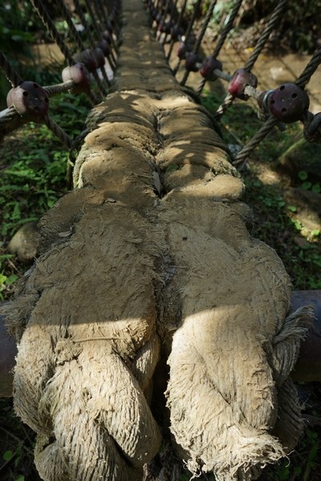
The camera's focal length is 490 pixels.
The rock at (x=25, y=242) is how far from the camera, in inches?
approximately 49.0 in
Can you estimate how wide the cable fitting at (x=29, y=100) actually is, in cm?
approximately 7.4 cm
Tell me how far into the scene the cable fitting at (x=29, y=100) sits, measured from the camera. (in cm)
approximately 85.4 cm
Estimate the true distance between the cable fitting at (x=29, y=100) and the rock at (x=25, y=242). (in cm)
approximately 47.7 cm
